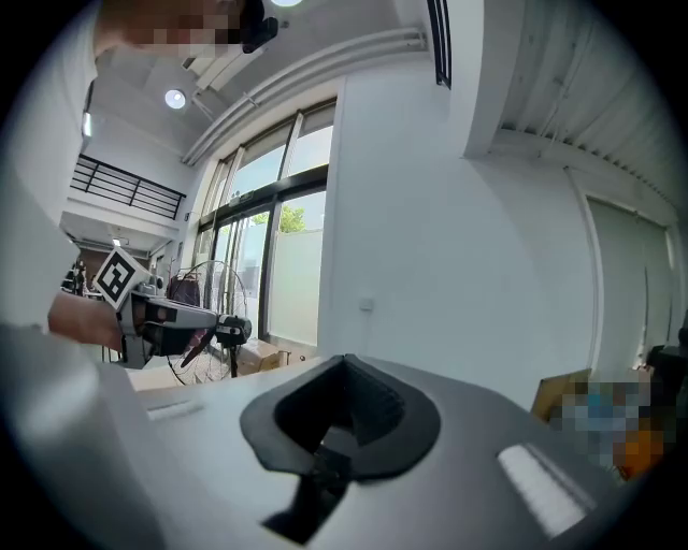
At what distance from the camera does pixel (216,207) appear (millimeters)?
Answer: 2746mm
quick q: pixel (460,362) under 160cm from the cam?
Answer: yes
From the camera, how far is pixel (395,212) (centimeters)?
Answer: 106.0cm
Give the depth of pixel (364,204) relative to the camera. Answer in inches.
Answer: 45.4in
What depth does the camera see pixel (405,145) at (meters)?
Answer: 1.060m
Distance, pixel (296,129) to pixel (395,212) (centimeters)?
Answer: 241.9cm
